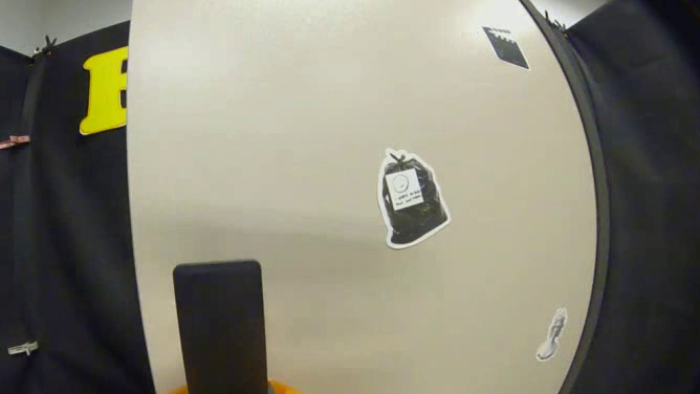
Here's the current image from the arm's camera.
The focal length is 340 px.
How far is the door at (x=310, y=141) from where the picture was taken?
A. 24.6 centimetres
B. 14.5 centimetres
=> B.
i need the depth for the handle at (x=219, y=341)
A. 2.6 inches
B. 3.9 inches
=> B.
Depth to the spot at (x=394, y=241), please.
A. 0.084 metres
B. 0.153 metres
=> B.
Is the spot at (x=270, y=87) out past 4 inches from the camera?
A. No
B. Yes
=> B.
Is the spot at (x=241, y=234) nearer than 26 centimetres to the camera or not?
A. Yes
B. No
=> A.
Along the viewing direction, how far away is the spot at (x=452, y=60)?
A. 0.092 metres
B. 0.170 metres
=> B.
